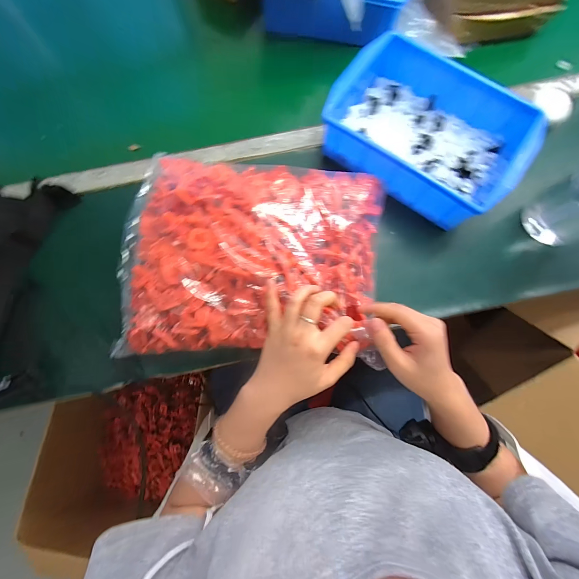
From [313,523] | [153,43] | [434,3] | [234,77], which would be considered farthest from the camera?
[153,43]

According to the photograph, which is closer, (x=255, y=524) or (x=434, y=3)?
(x=255, y=524)

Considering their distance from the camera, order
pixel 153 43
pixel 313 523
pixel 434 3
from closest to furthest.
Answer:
pixel 313 523 → pixel 434 3 → pixel 153 43

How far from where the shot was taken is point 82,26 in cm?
66.9

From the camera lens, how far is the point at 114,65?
2.419 feet

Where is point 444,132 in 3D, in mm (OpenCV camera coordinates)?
(234, -239, 408)

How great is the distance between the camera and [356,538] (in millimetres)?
204

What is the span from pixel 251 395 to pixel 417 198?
33.9 cm

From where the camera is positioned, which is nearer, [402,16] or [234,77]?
[402,16]

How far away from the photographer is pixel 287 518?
0.715 feet

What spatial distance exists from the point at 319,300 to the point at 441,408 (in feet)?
0.602

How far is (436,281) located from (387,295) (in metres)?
0.073

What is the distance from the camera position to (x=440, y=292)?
0.400 m

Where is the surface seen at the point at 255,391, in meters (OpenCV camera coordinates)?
(-0.037, 0.111, 0.293)

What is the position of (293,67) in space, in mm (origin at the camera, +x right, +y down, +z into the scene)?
(10, -509, 616)

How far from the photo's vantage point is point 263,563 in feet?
0.633

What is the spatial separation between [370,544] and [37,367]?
1.392 ft

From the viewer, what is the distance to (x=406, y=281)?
424 mm

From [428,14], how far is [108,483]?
154.4 cm

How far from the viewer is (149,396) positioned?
914mm

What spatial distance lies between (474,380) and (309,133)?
77.7cm

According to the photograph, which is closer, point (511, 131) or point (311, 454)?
point (311, 454)

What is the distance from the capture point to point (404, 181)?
1.191 ft
